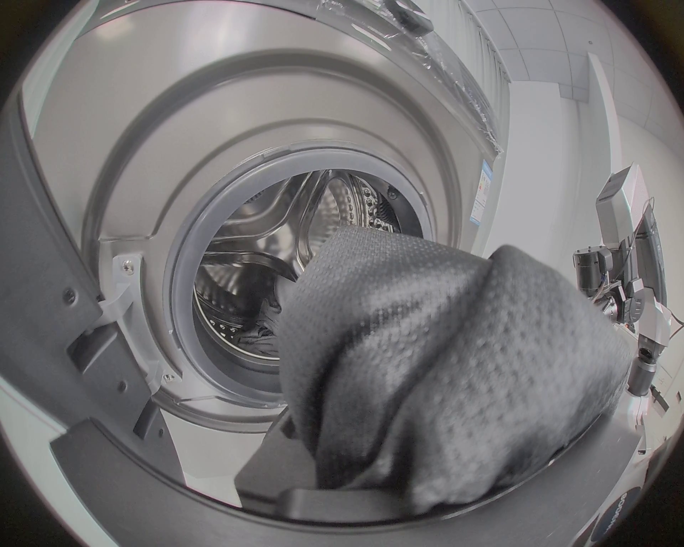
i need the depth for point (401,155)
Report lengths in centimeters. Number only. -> 16.4
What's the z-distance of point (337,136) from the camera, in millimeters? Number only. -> 126
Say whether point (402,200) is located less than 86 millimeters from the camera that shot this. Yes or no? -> no
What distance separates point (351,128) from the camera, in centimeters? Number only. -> 12.9
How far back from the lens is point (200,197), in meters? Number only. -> 0.097
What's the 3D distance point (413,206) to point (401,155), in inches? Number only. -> 2.3
